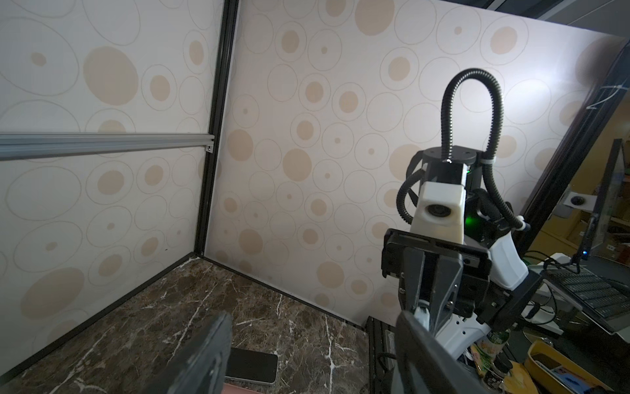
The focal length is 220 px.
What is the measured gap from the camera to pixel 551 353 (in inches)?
39.23

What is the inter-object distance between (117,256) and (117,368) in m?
0.260

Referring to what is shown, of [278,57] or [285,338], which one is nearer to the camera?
[285,338]

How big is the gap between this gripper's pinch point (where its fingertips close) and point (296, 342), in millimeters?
657

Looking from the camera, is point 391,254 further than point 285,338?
No

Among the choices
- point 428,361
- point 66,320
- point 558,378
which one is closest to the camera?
point 428,361

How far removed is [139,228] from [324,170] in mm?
581

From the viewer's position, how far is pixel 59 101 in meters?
0.399

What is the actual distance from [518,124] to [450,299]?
2.066 feet

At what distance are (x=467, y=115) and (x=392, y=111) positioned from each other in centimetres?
20.1

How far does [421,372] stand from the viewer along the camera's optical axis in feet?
0.242

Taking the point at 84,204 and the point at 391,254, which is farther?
the point at 84,204

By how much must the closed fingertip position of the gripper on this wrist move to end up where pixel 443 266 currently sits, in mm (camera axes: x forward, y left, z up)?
(113, -124, -11)

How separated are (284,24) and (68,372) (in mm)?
955

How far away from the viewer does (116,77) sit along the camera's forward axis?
0.472 m

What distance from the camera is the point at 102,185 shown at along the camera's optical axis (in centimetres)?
51.4

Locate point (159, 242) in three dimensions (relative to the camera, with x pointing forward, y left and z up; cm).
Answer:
(73.1, 50.5, -14.2)

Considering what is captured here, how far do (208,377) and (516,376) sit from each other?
1.097 meters

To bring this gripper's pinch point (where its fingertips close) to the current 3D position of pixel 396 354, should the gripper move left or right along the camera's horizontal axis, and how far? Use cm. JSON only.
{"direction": "right", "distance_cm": 3.7}

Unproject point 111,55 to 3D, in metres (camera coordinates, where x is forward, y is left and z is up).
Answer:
(0.451, 0.412, 0.271)

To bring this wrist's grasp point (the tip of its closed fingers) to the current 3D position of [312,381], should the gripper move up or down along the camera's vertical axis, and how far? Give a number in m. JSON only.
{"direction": "down", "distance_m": 0.392}

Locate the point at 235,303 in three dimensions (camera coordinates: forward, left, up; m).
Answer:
(0.712, 0.248, -0.322)

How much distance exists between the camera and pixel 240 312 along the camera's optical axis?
27.05 inches

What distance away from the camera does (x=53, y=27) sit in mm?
366

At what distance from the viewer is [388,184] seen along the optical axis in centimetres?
70.7

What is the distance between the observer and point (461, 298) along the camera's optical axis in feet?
0.750

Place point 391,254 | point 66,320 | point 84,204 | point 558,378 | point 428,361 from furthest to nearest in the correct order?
point 558,378, point 66,320, point 84,204, point 391,254, point 428,361
